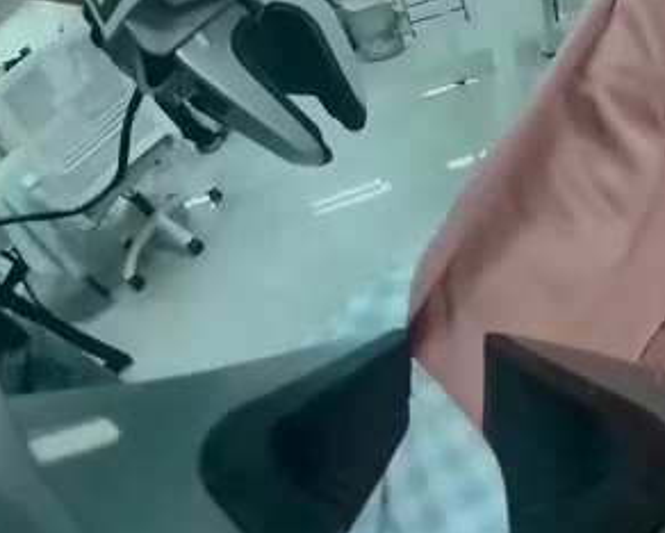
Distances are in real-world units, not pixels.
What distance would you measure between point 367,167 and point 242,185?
61.0 centimetres

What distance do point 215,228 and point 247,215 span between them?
15.2 cm

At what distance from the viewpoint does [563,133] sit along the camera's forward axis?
154mm

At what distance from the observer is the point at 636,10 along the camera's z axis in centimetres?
10.6

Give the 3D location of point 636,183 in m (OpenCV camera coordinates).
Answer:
(0.168, -0.038, 0.139)

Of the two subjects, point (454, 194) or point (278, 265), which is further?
point (278, 265)

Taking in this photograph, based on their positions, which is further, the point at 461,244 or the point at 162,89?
the point at 162,89

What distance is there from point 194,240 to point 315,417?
4.642 ft

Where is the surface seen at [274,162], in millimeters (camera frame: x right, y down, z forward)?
(-280, -459, 1582)

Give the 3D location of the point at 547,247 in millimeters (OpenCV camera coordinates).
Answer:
(114, -5, 163)

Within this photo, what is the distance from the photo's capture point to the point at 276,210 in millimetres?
1351

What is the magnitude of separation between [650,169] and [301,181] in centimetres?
134.4

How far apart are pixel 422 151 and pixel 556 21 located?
1.288 meters

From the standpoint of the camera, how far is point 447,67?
4.934 feet

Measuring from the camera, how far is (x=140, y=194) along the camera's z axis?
4.735 feet

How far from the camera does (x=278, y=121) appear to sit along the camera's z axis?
17.9 cm

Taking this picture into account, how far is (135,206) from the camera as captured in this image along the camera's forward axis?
1.478 metres

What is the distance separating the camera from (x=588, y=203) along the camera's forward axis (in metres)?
0.152

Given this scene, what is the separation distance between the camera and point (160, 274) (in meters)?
1.437

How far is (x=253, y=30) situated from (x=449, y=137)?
1.160 metres

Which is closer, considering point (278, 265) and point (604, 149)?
point (604, 149)

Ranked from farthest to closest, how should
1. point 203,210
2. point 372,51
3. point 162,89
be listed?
point 372,51 > point 203,210 > point 162,89

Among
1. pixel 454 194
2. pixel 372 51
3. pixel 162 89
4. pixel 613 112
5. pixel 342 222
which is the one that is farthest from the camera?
pixel 372 51
